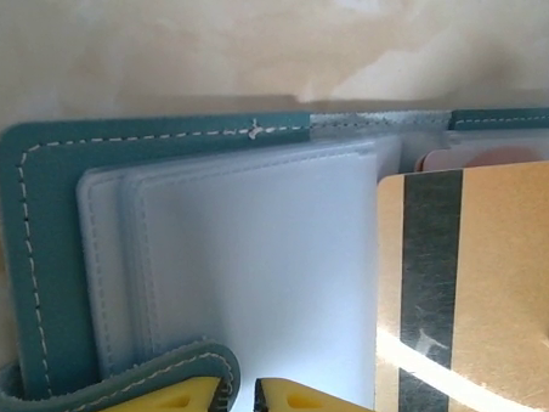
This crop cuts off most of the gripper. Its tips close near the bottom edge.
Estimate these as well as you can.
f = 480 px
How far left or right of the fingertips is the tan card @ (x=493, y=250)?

right: 2.3 inches

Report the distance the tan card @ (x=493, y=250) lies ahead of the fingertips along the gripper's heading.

1.0 inches

